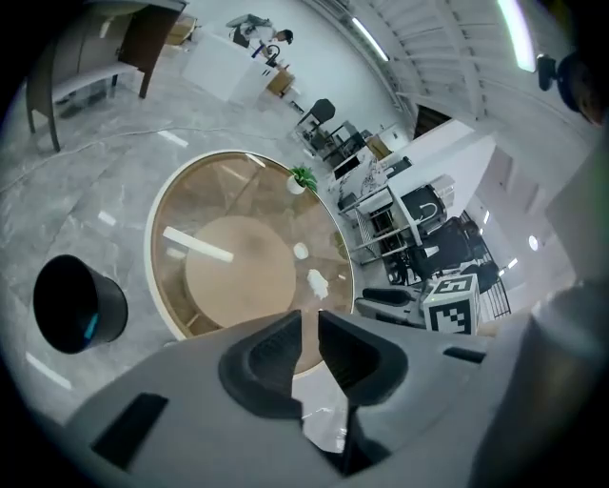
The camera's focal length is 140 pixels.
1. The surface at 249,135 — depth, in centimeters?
114.2 cm
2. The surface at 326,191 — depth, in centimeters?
195.4 cm
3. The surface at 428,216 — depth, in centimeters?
132.8 cm
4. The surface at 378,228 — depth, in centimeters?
196.4 cm
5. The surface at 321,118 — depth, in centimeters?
225.4 cm
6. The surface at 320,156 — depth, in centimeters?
249.5 cm
